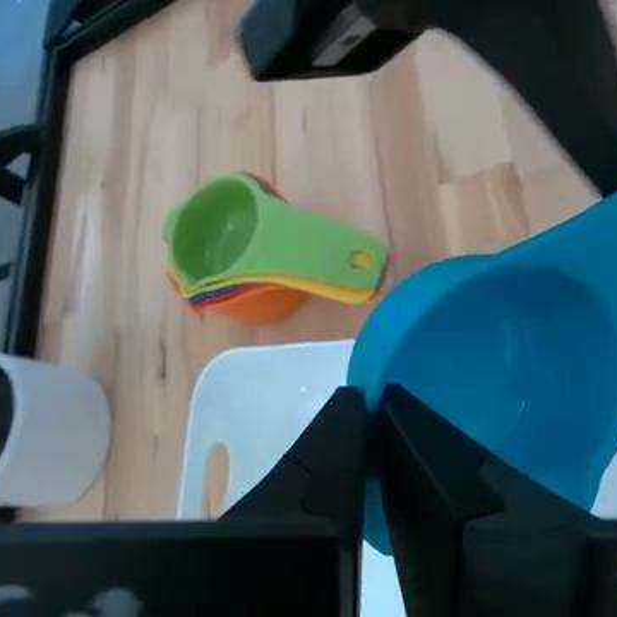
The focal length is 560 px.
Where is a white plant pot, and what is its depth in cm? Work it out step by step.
Location: (47, 468)
Edge pixels: (6, 504), (42, 362)
Size in pixels = sqrt((42 - 6)^2 + (504 - 362)^2) = 146 px
True size ≈ 9.5 cm
Depth = focal length * true size / size in pixels = 560 * 9.5 / 146 = 36.4 cm
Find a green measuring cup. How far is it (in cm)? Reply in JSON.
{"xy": [233, 237], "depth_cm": 34.8}
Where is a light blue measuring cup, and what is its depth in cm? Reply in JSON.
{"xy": [535, 335], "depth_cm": 12.4}
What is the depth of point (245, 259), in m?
0.303
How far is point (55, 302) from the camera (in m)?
0.489
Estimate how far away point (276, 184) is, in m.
0.405
